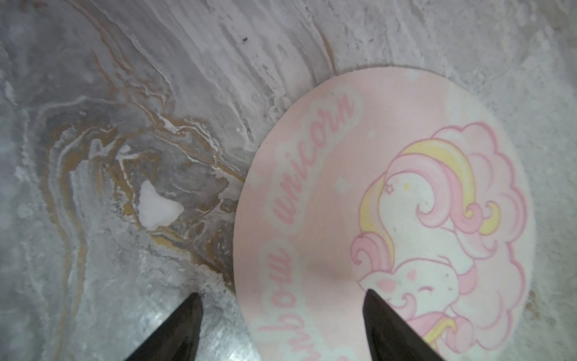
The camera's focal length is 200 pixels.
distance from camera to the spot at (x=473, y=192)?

It's 11.6 cm away.

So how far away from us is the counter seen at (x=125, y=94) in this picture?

The camera is 8.9 cm from the counter seen at (x=125, y=94).

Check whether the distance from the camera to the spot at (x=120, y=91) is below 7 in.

yes

